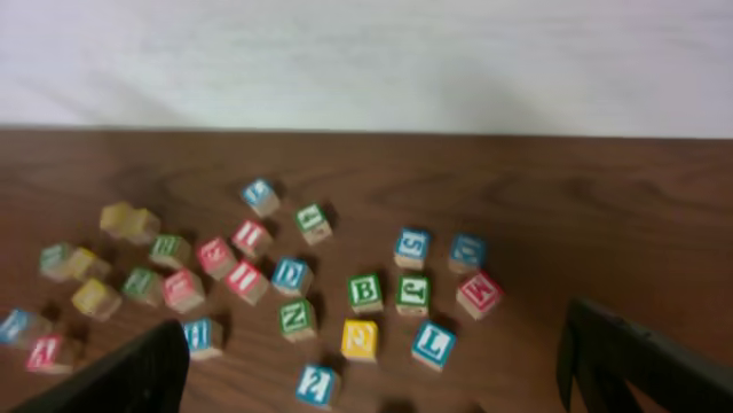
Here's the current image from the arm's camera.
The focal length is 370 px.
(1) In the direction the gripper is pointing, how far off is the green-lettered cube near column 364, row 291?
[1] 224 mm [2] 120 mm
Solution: 1
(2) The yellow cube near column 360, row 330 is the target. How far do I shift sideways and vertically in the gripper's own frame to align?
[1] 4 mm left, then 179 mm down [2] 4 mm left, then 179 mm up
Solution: 1
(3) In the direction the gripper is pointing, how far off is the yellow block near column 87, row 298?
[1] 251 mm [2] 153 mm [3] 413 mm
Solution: 1
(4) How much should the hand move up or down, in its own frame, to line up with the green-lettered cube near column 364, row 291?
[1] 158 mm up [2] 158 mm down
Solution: 2
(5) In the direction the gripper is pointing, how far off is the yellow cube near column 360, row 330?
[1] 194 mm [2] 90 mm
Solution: 1
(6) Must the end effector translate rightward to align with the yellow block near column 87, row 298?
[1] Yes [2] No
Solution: 2
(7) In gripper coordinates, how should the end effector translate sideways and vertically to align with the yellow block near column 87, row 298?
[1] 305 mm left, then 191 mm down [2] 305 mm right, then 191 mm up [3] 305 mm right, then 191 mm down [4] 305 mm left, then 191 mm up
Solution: 1
